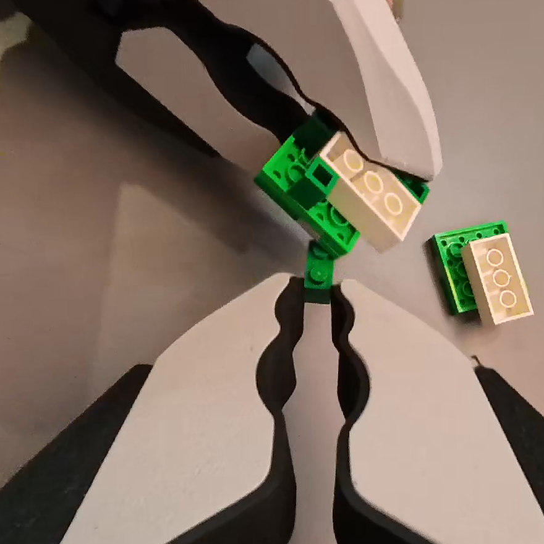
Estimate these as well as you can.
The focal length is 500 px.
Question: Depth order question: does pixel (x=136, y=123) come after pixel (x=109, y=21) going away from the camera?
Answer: Yes

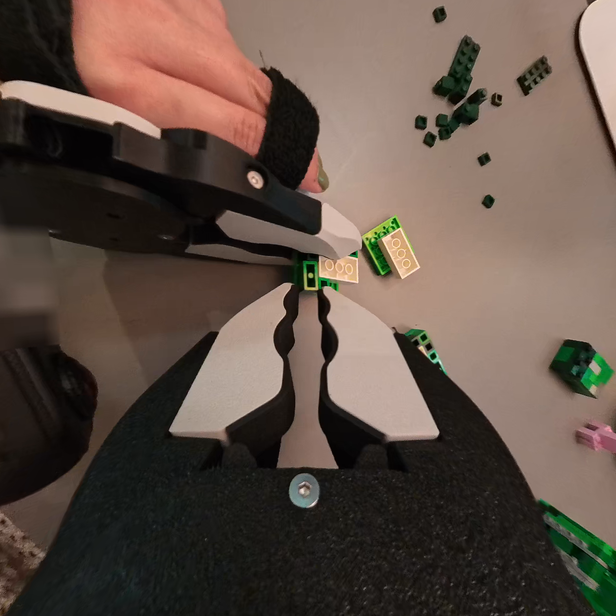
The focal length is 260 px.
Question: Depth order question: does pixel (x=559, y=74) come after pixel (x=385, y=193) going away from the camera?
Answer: Yes

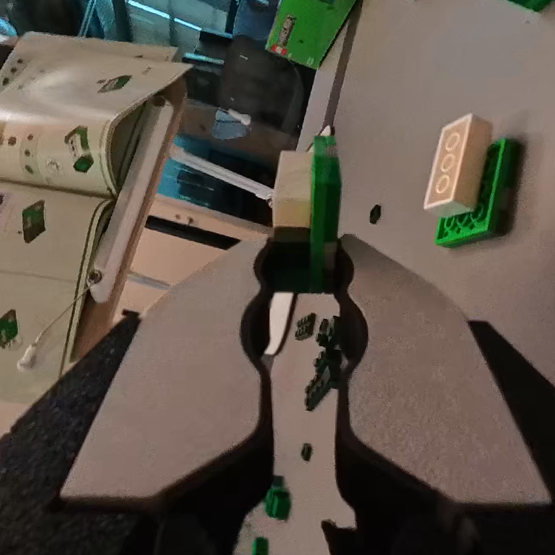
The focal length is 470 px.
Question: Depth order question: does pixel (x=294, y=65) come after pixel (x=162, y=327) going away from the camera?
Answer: Yes

